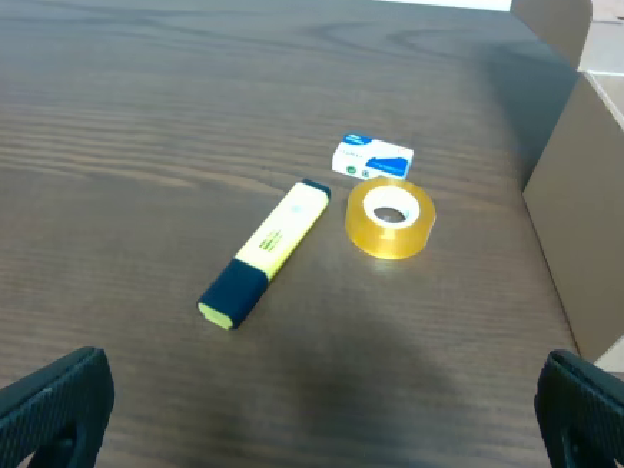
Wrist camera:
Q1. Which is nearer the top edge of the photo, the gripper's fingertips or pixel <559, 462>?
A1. the gripper's fingertips

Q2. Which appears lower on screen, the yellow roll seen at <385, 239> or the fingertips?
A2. the fingertips

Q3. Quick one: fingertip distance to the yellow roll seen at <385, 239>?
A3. 19.0 centimetres

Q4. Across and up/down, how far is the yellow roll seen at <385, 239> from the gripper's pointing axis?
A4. 3.9 centimetres right and 6.7 centimetres down

